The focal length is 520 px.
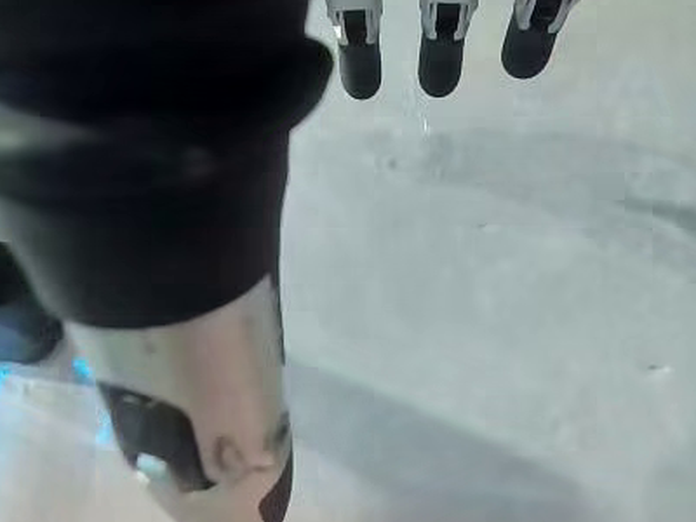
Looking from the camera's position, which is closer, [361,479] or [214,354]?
[214,354]

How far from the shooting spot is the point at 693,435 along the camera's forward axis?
16.9 cm

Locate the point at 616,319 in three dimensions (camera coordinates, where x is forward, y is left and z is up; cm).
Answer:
(17.5, -9.0, -1.9)

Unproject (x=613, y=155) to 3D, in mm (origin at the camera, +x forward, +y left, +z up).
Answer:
(179, -93, 37)

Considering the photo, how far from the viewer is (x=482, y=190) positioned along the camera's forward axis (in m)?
0.184

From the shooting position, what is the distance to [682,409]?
0.559 ft

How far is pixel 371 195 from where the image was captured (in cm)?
18.9

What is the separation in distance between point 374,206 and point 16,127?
5.81 inches

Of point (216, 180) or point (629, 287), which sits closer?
point (216, 180)

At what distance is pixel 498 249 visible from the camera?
0.182 metres

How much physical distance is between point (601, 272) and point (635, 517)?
77 mm

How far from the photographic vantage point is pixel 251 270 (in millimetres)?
62

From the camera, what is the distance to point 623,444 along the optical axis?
172mm

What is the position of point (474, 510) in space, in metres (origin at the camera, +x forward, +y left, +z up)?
(0.177, -0.041, -0.080)

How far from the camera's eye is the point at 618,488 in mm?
171

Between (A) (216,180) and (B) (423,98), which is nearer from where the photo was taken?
(A) (216,180)

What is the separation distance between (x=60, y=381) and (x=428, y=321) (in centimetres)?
13.6

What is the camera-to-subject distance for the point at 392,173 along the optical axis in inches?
7.43

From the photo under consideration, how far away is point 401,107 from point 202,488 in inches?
5.94

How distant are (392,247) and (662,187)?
0.311 feet

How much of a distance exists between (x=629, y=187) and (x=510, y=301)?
5.7 centimetres
